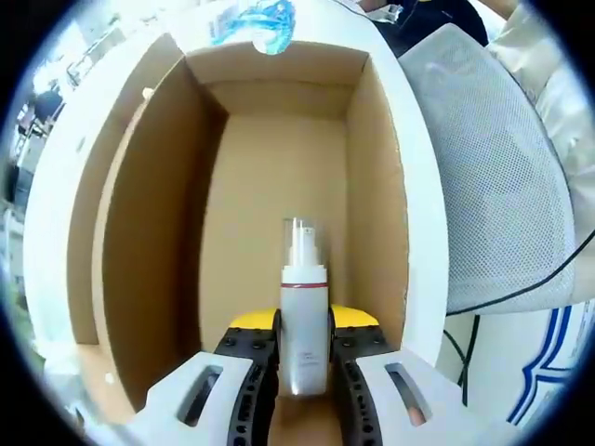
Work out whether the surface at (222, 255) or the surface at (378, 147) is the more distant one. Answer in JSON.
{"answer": "surface at (222, 255)"}

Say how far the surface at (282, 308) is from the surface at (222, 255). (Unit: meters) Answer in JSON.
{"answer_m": 0.075}

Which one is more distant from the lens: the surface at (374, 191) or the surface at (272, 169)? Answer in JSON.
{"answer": "surface at (272, 169)"}

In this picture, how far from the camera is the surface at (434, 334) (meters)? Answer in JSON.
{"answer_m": 0.154}

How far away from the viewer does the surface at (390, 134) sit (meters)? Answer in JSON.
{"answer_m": 0.094}

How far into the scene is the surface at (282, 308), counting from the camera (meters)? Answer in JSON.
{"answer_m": 0.107}

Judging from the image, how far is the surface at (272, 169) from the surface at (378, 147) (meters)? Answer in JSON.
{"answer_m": 0.099}

